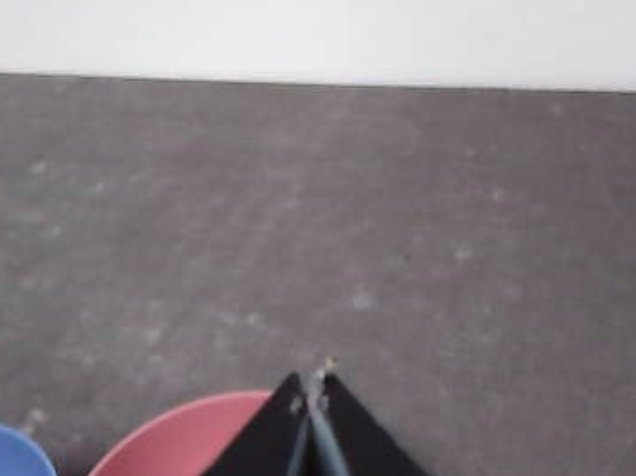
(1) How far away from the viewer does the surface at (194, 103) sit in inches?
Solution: About 32.1 inches from the camera.
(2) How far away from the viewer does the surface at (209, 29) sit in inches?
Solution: About 32.6 inches from the camera.
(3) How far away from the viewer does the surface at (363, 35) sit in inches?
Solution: About 31.2 inches from the camera.
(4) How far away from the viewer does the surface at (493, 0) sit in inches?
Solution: About 29.3 inches from the camera.
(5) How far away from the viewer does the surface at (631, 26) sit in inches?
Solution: About 28.7 inches from the camera.
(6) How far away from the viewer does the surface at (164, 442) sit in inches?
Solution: About 15.4 inches from the camera.
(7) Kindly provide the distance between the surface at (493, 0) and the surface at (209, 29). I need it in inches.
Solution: They're about 11.2 inches apart.
